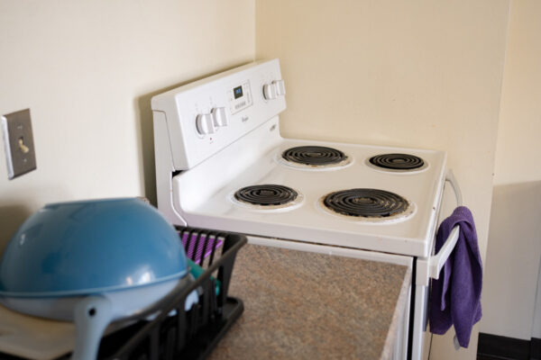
What's the camera's distance to the stove cooktop at [311, 194]? [m] Just the number. 2.29
